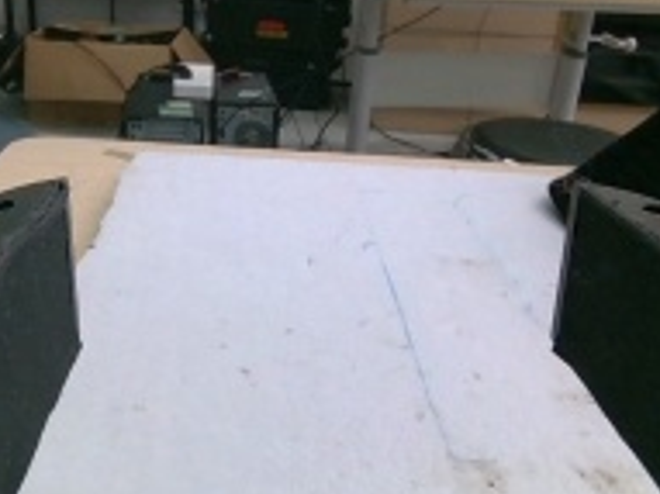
- How far back from the lens is point (x=209, y=12)? No need to be exact.
- 2.8 m.
- Find the depth of point (x=243, y=278). No need to be exact.
- 0.3 m.
- More than 4 m between the camera and point (x=634, y=101)? Reply YES or NO.
- NO.
- depth of point (x=471, y=215)
No need to be exact.
- 0.4 m.
- Need the closer of point (x=19, y=405) and point (x=112, y=39) to the camera.
- Point (x=19, y=405).
- Quick sanity check: point (x=599, y=70) more than 2 m out from the camera? Reply YES or NO.
- YES.
